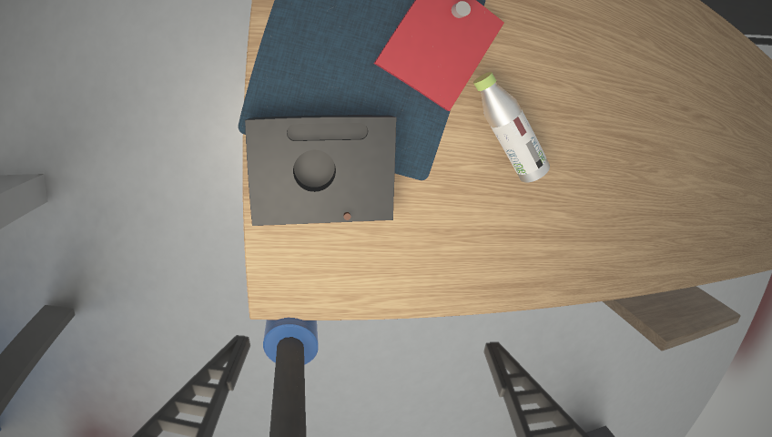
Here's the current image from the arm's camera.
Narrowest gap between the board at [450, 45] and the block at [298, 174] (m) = 0.05
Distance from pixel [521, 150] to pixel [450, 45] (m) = 0.17
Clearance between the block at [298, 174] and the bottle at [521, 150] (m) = 0.12
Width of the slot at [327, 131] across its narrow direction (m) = 0.02
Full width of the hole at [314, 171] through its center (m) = 0.05
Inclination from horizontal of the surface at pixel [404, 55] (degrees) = 0
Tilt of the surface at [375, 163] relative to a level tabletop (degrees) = 0
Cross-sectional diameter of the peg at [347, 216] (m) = 0.01
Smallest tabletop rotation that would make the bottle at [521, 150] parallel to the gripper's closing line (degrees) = 52
